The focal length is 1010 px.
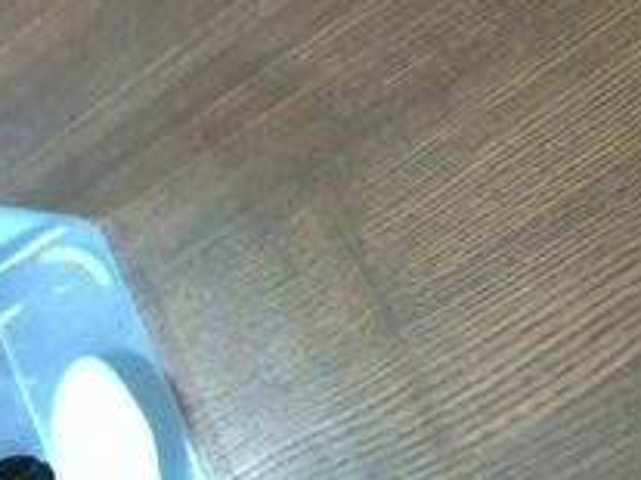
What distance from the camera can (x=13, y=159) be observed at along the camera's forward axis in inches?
15.53

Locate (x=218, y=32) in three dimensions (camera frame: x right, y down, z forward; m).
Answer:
(-0.033, -0.071, 0.355)

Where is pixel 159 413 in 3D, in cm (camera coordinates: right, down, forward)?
(-5.0, 5.6, 35.6)

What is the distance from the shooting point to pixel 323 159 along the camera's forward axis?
33.2cm

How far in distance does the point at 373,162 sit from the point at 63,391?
13.3cm

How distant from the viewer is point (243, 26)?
0.350 m

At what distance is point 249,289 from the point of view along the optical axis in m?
0.344

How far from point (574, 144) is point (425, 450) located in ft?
0.336

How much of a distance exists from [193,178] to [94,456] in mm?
96

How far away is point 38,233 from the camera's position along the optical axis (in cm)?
38.0

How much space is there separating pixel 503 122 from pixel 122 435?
0.162 m

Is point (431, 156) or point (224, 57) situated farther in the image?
point (224, 57)

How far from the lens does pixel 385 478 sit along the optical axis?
1.039 ft

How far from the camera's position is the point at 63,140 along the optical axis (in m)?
0.384

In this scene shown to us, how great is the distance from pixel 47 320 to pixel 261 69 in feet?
0.377

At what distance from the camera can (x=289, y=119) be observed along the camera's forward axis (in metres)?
0.339

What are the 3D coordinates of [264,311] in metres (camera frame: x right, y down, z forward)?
(-0.016, 0.022, 0.340)

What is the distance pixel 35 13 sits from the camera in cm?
39.4

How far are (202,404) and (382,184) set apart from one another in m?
0.094
